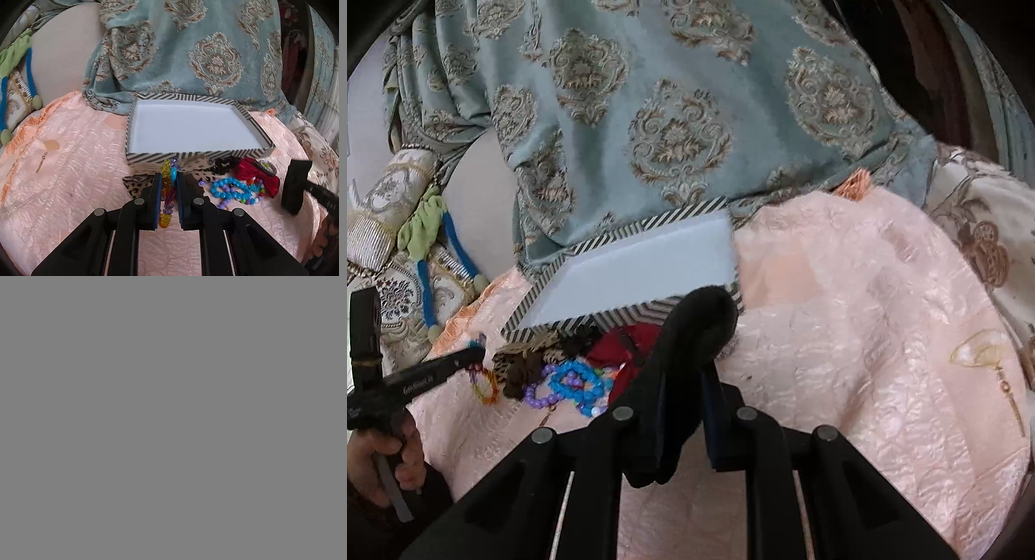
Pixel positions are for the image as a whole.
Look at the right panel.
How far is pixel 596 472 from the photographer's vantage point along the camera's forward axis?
0.053 metres

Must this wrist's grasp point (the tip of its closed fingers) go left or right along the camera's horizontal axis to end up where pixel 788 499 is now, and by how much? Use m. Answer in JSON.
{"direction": "right", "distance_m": 0.024}

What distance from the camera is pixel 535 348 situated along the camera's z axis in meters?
0.274

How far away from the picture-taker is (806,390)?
152 mm

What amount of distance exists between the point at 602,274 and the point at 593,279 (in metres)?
0.016

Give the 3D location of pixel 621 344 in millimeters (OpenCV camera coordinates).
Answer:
(-51, 43, 221)

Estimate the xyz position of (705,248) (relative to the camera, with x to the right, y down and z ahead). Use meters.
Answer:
(0.034, -0.061, 0.350)

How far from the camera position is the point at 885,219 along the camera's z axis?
0.235 meters

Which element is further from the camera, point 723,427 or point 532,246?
point 532,246

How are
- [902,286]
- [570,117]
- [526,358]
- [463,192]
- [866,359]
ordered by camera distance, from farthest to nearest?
[463,192], [570,117], [526,358], [902,286], [866,359]

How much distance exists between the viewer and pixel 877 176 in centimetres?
33.7

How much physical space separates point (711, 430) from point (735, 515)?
77 millimetres

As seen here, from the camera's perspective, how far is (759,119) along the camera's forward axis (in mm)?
345

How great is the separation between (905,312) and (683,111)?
0.455 m

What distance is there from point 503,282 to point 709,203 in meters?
0.585

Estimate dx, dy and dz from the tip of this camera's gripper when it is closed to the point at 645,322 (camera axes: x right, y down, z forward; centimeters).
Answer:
(-3.4, -1.0, 12.2)

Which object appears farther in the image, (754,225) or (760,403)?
(754,225)

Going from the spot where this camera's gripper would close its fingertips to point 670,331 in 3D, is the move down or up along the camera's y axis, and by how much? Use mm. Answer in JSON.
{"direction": "up", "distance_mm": 22}

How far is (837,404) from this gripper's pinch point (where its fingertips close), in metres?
0.102

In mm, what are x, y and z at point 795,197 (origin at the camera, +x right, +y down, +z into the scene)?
(171, -143, 345)

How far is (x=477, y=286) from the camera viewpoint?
77.0 centimetres

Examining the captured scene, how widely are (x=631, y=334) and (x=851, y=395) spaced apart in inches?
7.27

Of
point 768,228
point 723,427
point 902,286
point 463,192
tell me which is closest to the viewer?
point 723,427

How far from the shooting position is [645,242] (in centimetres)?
44.5

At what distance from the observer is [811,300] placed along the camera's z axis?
21.8 centimetres

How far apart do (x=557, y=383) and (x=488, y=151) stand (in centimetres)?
79.6
